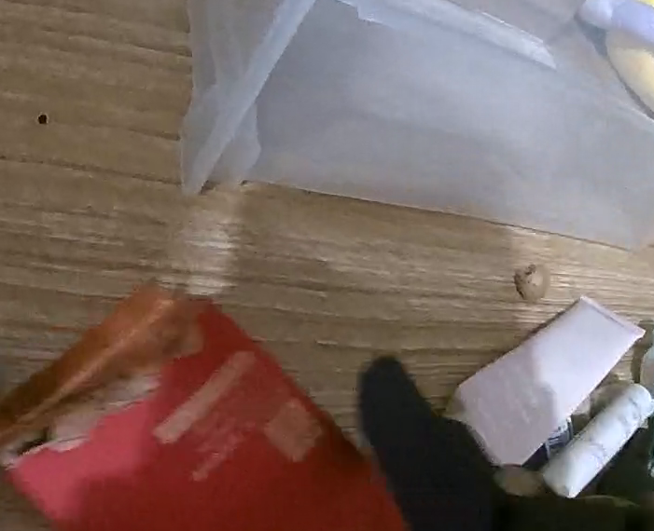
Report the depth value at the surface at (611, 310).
24.5 cm.
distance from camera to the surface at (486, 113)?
15.2 cm.
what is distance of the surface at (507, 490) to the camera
8.1 cm.
